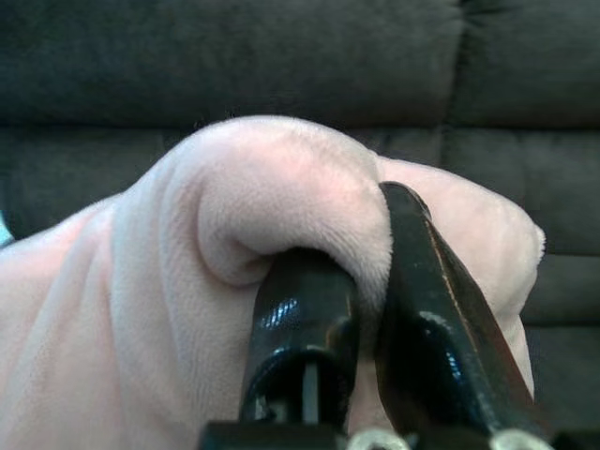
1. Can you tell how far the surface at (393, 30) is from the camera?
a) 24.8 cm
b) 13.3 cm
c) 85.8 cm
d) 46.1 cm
d) 46.1 cm
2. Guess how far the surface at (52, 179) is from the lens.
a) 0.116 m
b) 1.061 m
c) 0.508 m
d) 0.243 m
c) 0.508 m
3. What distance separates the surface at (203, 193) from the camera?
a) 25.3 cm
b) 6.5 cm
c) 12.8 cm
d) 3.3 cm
b) 6.5 cm
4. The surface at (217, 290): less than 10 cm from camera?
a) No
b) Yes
b) Yes
